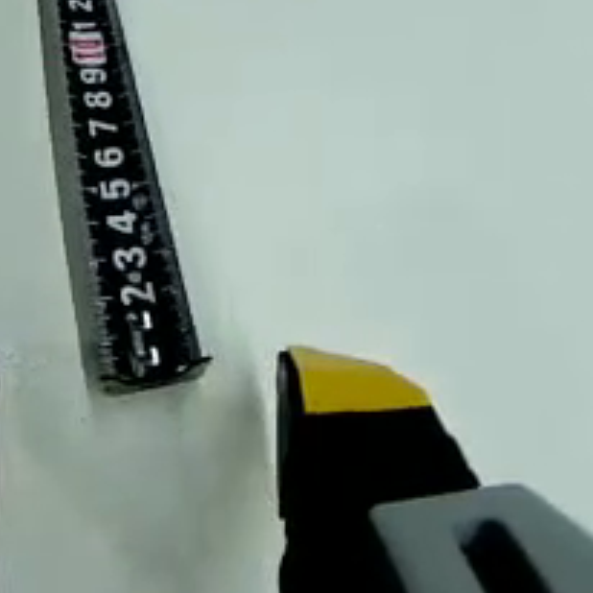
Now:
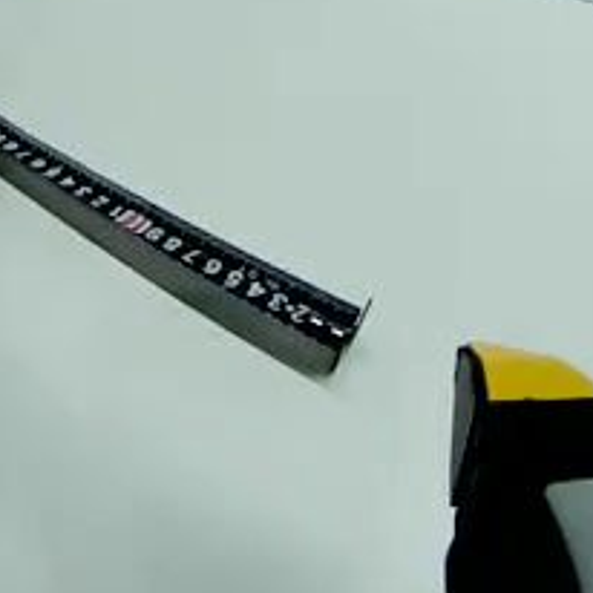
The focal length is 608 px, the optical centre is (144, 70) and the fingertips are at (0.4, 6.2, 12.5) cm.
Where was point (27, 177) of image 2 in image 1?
out of view
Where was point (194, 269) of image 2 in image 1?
[85, 144]
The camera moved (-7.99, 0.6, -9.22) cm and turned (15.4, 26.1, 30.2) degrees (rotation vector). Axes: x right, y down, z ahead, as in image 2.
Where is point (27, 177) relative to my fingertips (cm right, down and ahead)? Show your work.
Same point in image 1: out of view, so can't triangulate
Depth by eye: about 27.7 cm
Right of the camera = (x - centre x) * depth / focal length = (27 - 144) * 27.7 / 608 = -5.3 cm
Down from the camera = (y - centre y) * depth / focal length = (177 - 70) * 27.7 / 608 = 4.9 cm
From the fingertips = (right, down, depth) - fingertips = (-5.3, 4.9, 27.7) - (0.4, 6.2, 12.5) = (-5.7, -1.3, 15.2) cm
Is that point where the fingertips would close? no
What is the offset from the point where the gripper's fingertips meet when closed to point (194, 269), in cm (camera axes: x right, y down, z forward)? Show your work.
Same point in image 1: (85, 144)
Lens distortion: small
Without the rotation = (85, 144) rotated by (-15.4, -26.1, -30.2) degrees = (-125, 449)
Disparity in x = -125 - 194 = -319 px
Pixels from centre = -125 - 144 = -269 px
Depth = (focal length * move right - pixels from centre * move ahead) / disparity = (608 * (-7.99) - (-269) * (-9.22)) / (-319) = (-4857.92 - 2480.18) / (-319) = -7338.1 / (-319) = 23.0 cm
Right of the camera: about 2.0 cm
Down from the camera: about 7.8 cm
From the fingertips = (right, down, depth) - fingertips = (2.0, 7.8, 23.0) - (0.4, 6.2, 12.5) = (1.6, 1.6, 10.5) cm
Is that point where the fingertips would close? no
